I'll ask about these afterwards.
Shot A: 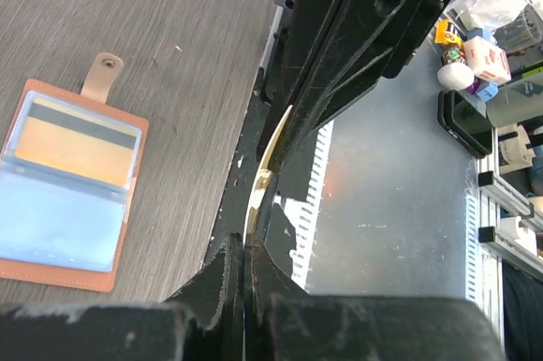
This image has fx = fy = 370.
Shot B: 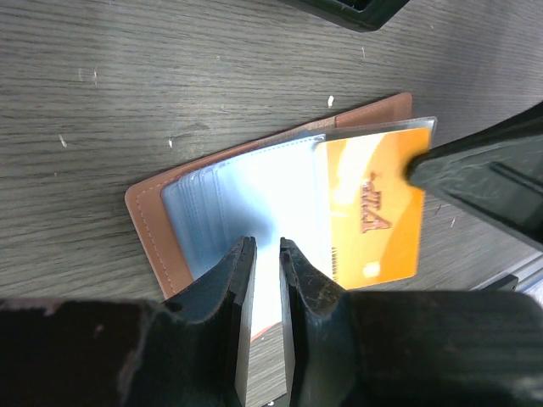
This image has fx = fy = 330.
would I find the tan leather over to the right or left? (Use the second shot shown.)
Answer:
Left
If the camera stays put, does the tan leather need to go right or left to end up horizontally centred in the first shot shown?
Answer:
Right
